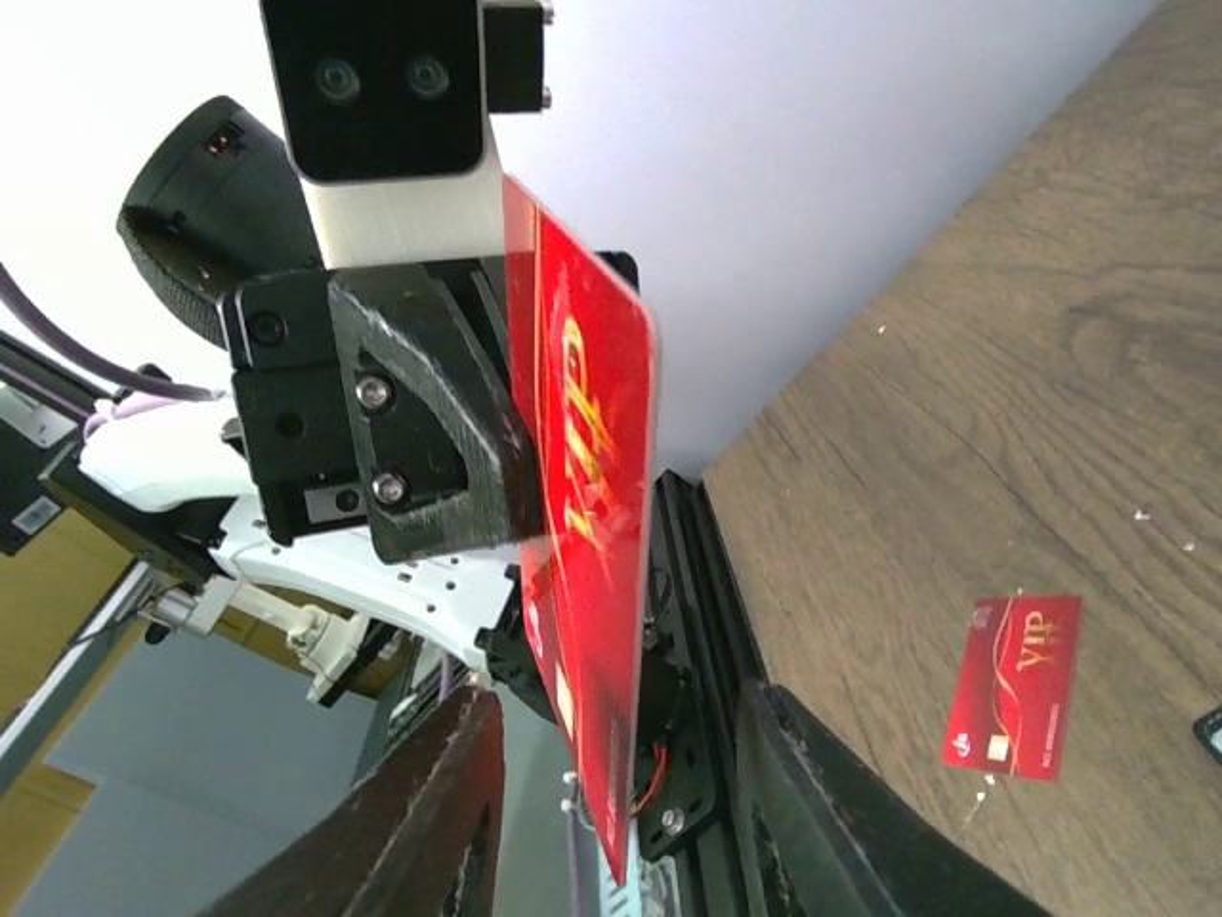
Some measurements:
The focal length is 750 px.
The true length of the red credit card at 1016,677, not its pixel size, is 8.5 cm.
The red credit card at 1016,677 has a width of 5.0 cm.
The distance from the camera to the red credit card at 1016,677 comes out to 33.7 cm.
